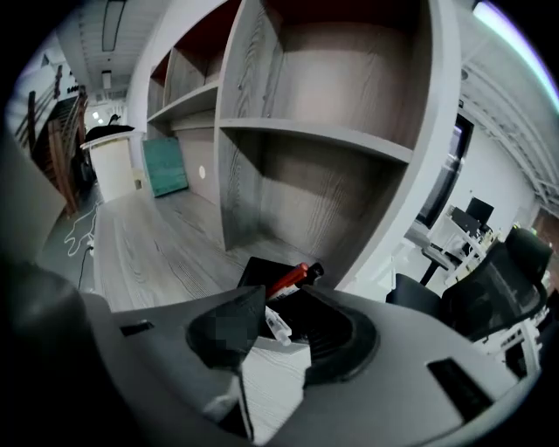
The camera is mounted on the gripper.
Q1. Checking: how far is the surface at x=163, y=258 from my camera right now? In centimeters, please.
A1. It's 24.3 centimeters away.

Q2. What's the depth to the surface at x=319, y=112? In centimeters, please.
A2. 19.7 centimeters or so.

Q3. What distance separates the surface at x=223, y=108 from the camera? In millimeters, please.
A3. Somewhere near 152 millimeters.

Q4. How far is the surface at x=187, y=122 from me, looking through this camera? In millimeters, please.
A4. Maybe 368 millimeters.

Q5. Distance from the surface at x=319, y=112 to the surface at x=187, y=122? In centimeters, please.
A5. That's roughly 50.5 centimeters.

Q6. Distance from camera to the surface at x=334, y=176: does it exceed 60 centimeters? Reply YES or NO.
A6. NO

